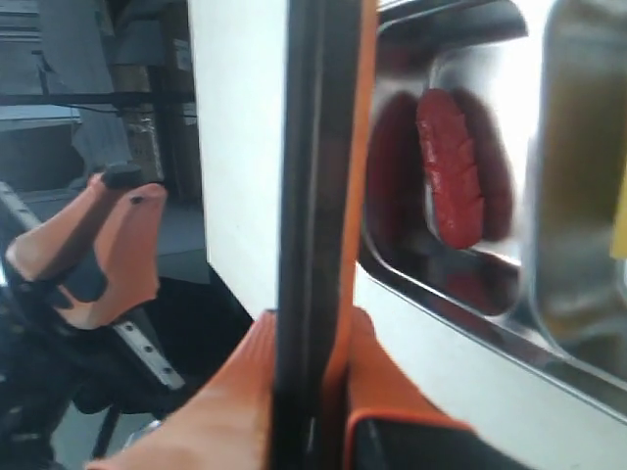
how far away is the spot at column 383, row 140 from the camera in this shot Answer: 30.3 centimetres.
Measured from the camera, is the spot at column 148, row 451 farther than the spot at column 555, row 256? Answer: No.
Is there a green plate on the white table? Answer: No, there isn't.
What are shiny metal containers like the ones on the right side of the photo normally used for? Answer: They are normally used for holding food or other items.
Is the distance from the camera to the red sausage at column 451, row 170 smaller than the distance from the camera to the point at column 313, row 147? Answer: No.
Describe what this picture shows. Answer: A close view of an orange and black gripper over a white table with shiny metal containers, one of which holds a red sausage-shaped item, with more orange and black equipment on the left.
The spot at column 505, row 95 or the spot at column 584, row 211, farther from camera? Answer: The spot at column 505, row 95.
